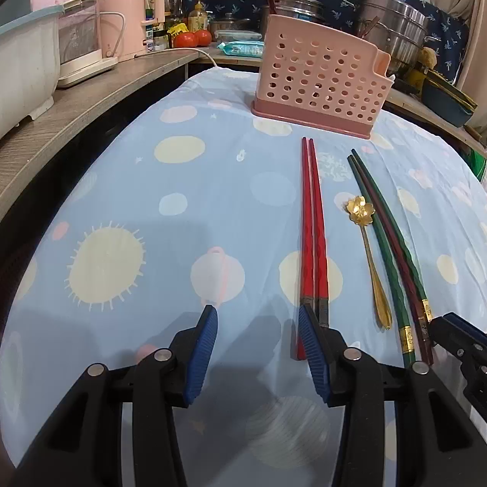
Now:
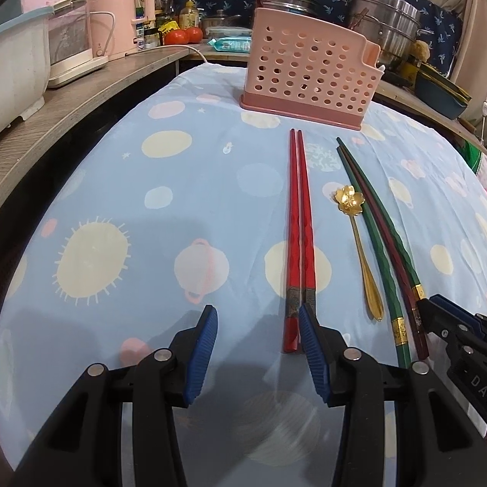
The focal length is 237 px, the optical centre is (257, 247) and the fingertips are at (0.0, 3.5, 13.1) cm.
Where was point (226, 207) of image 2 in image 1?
[240, 215]
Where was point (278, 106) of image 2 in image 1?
[289, 113]
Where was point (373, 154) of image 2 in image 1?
[382, 164]
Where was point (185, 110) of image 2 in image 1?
[197, 115]
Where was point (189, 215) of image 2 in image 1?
[203, 223]
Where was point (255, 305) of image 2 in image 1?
[270, 314]
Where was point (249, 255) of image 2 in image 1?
[264, 264]
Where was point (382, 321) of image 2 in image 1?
[390, 330]
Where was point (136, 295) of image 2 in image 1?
[151, 302]
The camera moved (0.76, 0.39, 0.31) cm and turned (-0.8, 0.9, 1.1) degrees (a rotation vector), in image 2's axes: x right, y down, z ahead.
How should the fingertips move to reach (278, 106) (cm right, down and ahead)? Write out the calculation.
Same point in image 1: (289, 113)
Lens distortion: too large to triangulate
Depth ≈ 27.4 cm
Right of the camera ≈ 2.8 cm
Down from the camera ≈ -18.9 cm
From the fingertips = (right, down, depth) - fingertips = (2.8, -18.9, 27.4) - (0.0, 3.5, 13.1) = (2.8, -22.4, 14.3) cm
Between the fingers? no
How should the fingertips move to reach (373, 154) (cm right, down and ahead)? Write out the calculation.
Same point in image 1: (382, 164)
Lens distortion: too large to triangulate
Depth ≈ 25.8 cm
Right of the camera ≈ 14.8 cm
Down from the camera ≈ -11.8 cm
From the fingertips = (right, down, depth) - fingertips = (14.8, -11.8, 25.8) - (0.0, 3.5, 13.1) = (14.8, -15.3, 12.7) cm
Between the fingers? no
